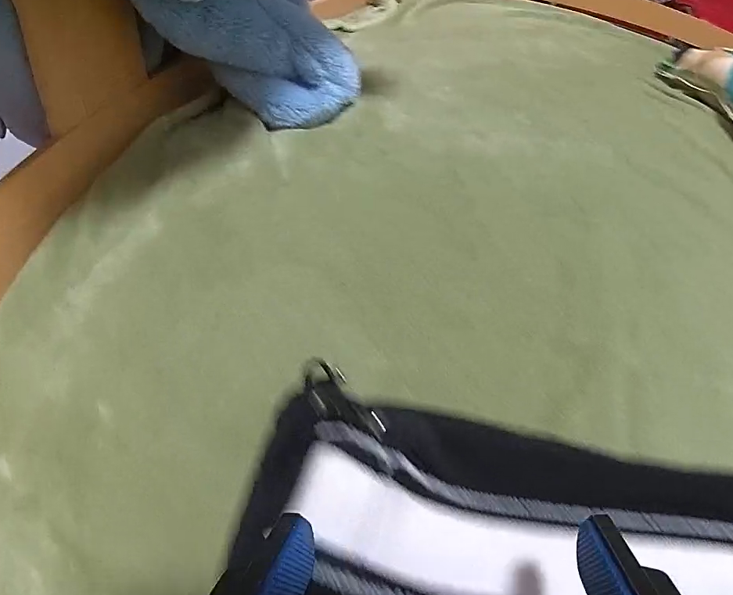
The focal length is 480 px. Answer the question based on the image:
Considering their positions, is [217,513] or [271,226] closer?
[217,513]

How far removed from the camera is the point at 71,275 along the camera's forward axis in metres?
0.28

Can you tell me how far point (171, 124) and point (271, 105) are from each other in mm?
94

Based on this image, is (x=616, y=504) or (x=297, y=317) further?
(x=297, y=317)

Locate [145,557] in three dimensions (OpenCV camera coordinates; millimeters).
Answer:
(-91, 95, 155)

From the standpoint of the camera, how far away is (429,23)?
0.69 meters

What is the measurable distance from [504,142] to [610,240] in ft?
0.45

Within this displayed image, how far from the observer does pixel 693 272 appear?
0.887 ft

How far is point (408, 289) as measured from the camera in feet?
0.84

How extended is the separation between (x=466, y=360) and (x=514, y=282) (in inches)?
2.52

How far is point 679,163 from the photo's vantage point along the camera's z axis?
0.39 meters

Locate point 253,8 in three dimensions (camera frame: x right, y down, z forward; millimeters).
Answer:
(-106, -254, 358)

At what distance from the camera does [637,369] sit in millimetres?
214

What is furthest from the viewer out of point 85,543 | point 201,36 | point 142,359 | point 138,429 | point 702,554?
point 201,36

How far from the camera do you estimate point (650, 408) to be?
197 millimetres

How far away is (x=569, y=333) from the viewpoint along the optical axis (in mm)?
232

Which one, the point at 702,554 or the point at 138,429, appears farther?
the point at 138,429

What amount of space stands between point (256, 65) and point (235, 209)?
0.533ft

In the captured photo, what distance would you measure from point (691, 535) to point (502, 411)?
0.10m

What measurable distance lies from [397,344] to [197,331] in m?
0.10

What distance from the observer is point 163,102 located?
41.2 centimetres

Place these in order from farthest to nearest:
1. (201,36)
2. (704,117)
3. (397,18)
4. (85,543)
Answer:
1. (397,18)
2. (704,117)
3. (201,36)
4. (85,543)

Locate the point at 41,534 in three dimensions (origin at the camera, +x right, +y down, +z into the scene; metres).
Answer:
(-0.147, 0.090, 0.157)
